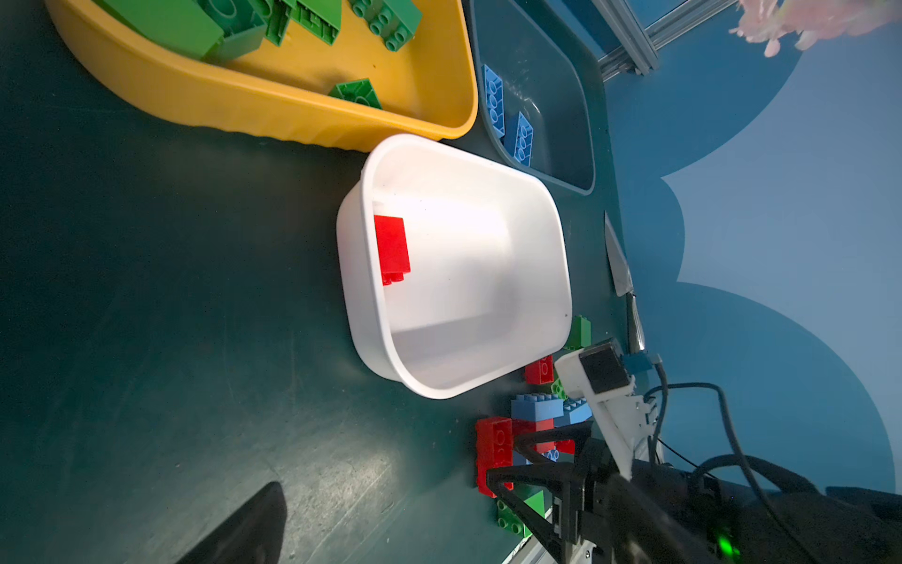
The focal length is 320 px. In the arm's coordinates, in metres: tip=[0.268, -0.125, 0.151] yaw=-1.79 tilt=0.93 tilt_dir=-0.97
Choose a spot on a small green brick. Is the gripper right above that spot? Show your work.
Small green brick: pixel (580, 330)
Where the gripper would land: (285, 427)
Offset right in the picture ≈ 0.364 m
Offset up in the picture ≈ 0.079 m
Picture right, in the arm's axes = (cos(yaw), sin(yaw)) = (cos(-1.79), sin(-1.79)) = (-0.217, -0.976)
Picture up, in the arm's axes = (-sin(yaw), cos(yaw)) = (0.976, -0.217)
Move = offset right · picture right + offset up · picture up = 0.364 · (-0.217, -0.976) + 0.079 · (0.976, -0.217) = (-0.002, -0.372) m
Target = tip + move = (0.268, -0.125) + (-0.002, -0.372) = (0.266, -0.497) m
Length of the move = √((-0.002)² + (-0.372)²) = 0.372 m
Lined up (within 0.02 m)? 0.372 ≥ 0.02, so no
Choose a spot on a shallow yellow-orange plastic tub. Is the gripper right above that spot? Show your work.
Shallow yellow-orange plastic tub: pixel (264, 97)
Where the gripper would land: (285, 427)
Offset right in the picture ≈ -0.041 m
Offset up in the picture ≈ 0.151 m
Picture right, in the arm's axes = (cos(yaw), sin(yaw)) = (cos(-1.79), sin(-1.79)) = (-0.217, -0.976)
Picture up, in the arm's axes = (-sin(yaw), cos(yaw)) = (0.976, -0.217)
Move = offset right · picture right + offset up · picture up = -0.041 · (-0.217, -0.976) + 0.151 · (0.976, -0.217) = (0.156, 0.007) m
Target = tip + move = (0.268, -0.125) + (0.156, 0.007) = (0.424, -0.118) m
Length of the move = √(0.156² + 0.007²) = 0.156 m
Lined up (within 0.02 m)? 0.156 ≥ 0.02, so no
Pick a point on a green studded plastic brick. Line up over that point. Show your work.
Green studded plastic brick: pixel (392, 18)
Where the gripper would land: (285, 427)
Offset right in the picture ≈ 0.046 m
Offset up in the picture ≈ 0.288 m
Picture right, in the arm's axes = (cos(yaw), sin(yaw)) = (cos(-1.79), sin(-1.79)) = (-0.217, -0.976)
Picture up, in the arm's axes = (-sin(yaw), cos(yaw)) = (0.976, -0.217)
Move = offset right · picture right + offset up · picture up = 0.046 · (-0.217, -0.976) + 0.288 · (0.976, -0.217) = (0.271, -0.107) m
Target = tip + move = (0.268, -0.125) + (0.271, -0.107) = (0.539, -0.232) m
Length of the move = √(0.271² + (-0.107)²) = 0.291 m
Lined up before the move (within 0.02 m)? 0.291 ≥ 0.02, so no
